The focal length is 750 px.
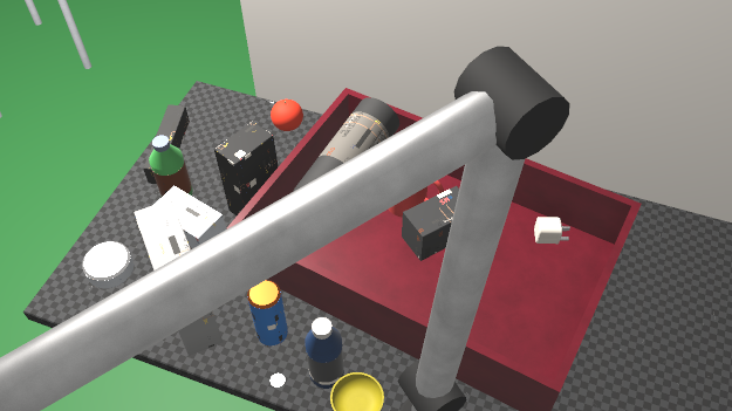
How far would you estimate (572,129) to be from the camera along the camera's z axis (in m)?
1.730

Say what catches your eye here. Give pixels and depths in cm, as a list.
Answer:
- bottle (169, 166): 137.7 cm
- charger (549, 231): 136.1 cm
- bowl (356, 397): 121.0 cm

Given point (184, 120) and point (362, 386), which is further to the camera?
point (184, 120)

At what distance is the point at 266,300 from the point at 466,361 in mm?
328

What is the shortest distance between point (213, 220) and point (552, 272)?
61.8cm

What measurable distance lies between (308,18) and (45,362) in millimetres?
1319

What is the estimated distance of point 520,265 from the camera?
4.478ft

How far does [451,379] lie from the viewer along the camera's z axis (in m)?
1.005

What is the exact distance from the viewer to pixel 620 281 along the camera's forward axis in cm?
134.5

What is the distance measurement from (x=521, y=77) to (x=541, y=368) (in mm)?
741

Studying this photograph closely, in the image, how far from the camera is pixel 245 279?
0.599 m

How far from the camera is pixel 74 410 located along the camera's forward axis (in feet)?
6.683

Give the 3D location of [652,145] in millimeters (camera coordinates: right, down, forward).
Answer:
(647, -135, 1681)

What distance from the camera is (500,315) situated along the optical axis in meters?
1.301

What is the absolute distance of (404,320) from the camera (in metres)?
1.179

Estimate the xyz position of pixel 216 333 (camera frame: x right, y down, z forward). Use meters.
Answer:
(-0.250, 0.213, 1.245)
